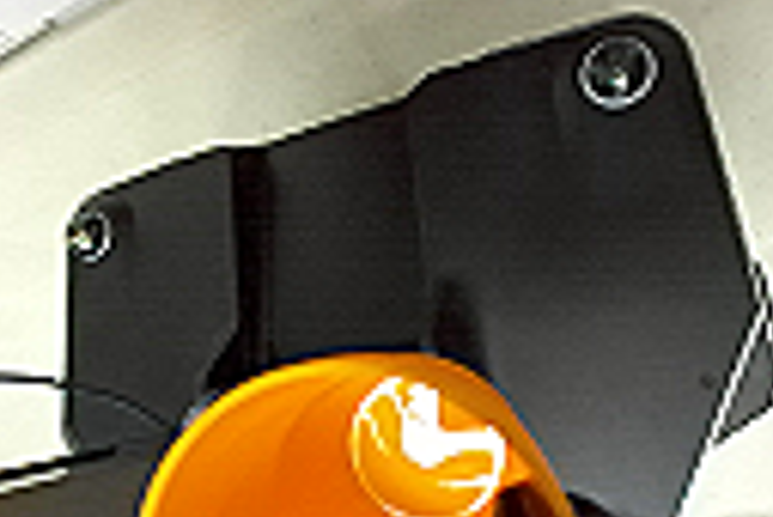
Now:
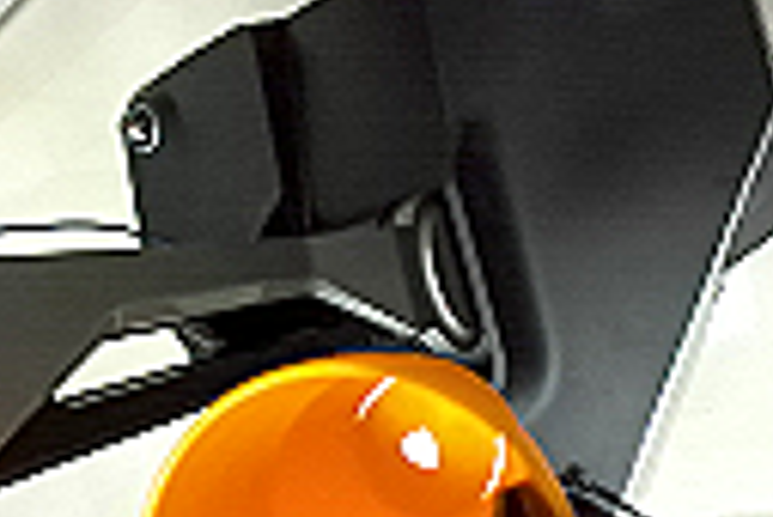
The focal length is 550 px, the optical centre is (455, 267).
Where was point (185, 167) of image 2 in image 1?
[132, 282]
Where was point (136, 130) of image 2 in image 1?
[84, 238]
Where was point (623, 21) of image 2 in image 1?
[608, 211]
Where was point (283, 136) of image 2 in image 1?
[246, 265]
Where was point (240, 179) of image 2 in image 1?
[192, 304]
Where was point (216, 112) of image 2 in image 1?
[177, 231]
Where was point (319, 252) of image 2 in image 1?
hidden
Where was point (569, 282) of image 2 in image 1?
hidden
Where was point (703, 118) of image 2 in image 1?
[681, 315]
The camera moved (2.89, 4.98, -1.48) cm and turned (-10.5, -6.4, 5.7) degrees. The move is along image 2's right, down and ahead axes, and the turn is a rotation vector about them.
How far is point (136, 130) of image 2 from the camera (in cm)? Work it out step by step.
Same point in image 1: (84, 238)
Lens distortion: small
Without the rotation = (84, 238) rotated by (10.5, 6.4, -5.7) degrees = (155, 173)
Parallax in y = 173 - 130 = 43 px
Pixels from centre = 173 - 267 = -94 px
Depth = (focal length * move down - pixels from centre * move ahead) / parallax = (550 * 4.98 - (-94) * (-1.48)) / 43 = (2739 - 139.12) / 43 = 2599.88 / 43 = 60.5 cm
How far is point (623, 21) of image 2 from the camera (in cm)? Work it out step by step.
Same point in image 1: (608, 211)
Lens distortion: small
Without the rotation = (608, 211) rotated by (10.5, 6.4, -5.7) degrees = (672, 82)
Parallax in y = 82 - 21 = 61 px
Pixels from centre = 82 - 267 = -185 px
Depth = (focal length * move down - pixels from centre * move ahead) / parallax = (550 * 4.98 - (-185) * (-1.48)) / 61 = (2739 - 273.8) / 61 = 2465.2 / 61 = 40.4 cm
